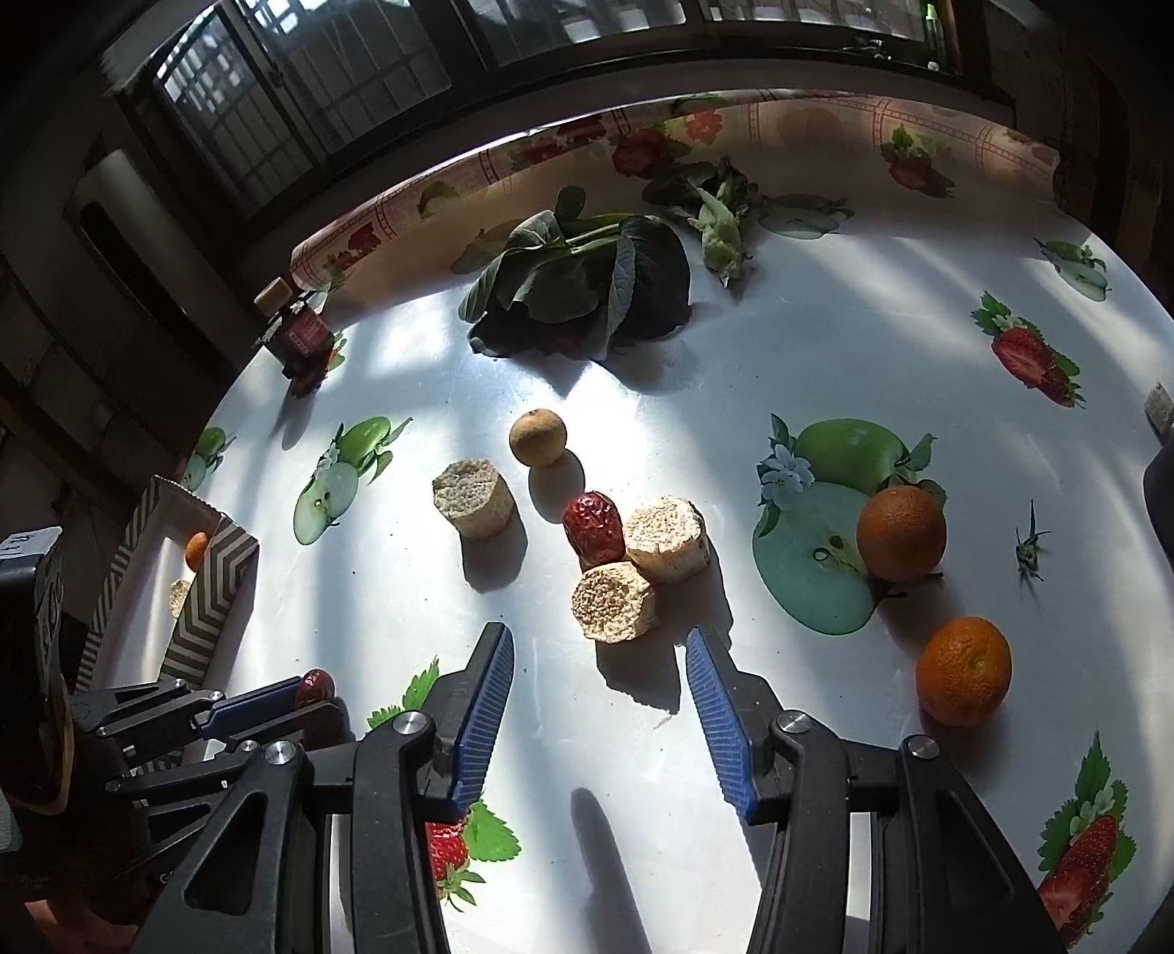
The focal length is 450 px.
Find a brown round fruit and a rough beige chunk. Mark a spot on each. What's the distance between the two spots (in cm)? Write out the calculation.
Brown round fruit: pixel (902, 521), depth ≈ 11.3 cm
Rough beige chunk: pixel (613, 601), depth ≈ 13.9 cm
Offset in the image plane ≈ 9.0 cm
Depth offset = 13.9 - 11.3 = 2.6 cm
Total distance = √(offset in the image plane² + depth offset²) = √(9.0² + 2.6²) = 9.4 cm
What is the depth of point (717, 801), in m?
0.115
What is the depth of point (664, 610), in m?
0.150
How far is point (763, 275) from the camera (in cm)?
22.3
